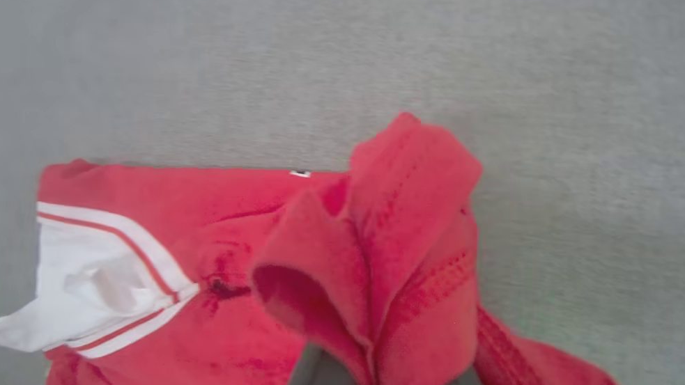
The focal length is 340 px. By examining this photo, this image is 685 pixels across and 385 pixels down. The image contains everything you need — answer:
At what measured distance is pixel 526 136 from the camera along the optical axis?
0.18 metres

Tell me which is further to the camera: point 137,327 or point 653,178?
point 137,327

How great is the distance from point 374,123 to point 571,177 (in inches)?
4.51

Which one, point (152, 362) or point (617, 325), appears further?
point (152, 362)

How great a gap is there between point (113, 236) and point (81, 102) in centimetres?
19.0

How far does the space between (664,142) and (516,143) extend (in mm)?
71

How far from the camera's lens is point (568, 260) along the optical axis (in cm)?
15.9

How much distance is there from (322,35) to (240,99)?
77 mm

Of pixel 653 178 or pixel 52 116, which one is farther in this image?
pixel 52 116

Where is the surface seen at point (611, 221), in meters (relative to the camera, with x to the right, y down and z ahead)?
(0.133, 0.014, 0.155)

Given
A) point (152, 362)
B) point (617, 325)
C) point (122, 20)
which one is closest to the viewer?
point (617, 325)

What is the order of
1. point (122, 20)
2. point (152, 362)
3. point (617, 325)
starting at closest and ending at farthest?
1. point (617, 325)
2. point (152, 362)
3. point (122, 20)

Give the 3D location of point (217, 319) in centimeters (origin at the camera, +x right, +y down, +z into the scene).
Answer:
(-6.7, 6.8, 19.1)

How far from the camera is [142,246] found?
212 millimetres

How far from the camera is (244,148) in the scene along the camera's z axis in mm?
249

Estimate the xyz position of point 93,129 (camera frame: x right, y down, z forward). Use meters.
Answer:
(-0.228, -0.058, 0.327)

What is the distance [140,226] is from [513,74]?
9.47 inches

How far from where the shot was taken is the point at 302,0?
0.26 m

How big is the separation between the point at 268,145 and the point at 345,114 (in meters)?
0.06

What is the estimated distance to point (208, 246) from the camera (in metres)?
0.20

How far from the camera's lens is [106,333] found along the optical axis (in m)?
0.22

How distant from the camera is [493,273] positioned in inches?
6.73

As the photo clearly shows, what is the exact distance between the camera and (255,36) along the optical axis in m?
0.27
